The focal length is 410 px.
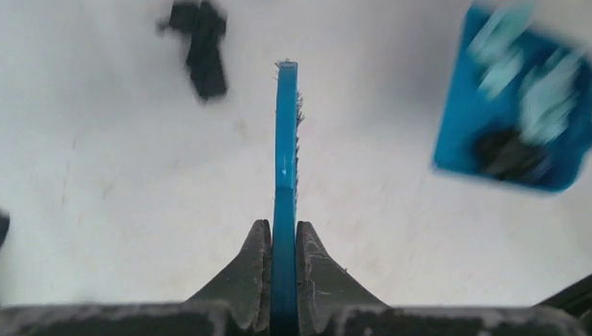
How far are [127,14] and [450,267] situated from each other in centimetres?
36.8

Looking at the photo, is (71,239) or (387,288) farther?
(387,288)

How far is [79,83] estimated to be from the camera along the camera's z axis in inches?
13.49

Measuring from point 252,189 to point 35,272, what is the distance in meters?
0.188

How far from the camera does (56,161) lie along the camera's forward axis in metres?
0.335

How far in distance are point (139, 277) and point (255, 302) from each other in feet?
0.978

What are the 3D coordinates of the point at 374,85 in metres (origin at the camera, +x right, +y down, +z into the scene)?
(0.073, -0.076, 0.385)

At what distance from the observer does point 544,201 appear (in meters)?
0.405

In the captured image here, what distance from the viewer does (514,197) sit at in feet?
1.312

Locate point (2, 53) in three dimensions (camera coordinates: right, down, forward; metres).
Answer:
(-0.240, -0.094, 0.335)

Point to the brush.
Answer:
(286,142)

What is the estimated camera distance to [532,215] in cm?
40.2

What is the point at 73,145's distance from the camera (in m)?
0.338

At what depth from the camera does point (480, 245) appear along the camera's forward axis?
391 mm

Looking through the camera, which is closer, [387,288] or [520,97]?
[520,97]

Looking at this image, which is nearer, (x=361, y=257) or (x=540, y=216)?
(x=361, y=257)

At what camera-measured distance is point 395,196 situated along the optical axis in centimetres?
38.1

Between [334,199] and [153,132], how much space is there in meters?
0.168
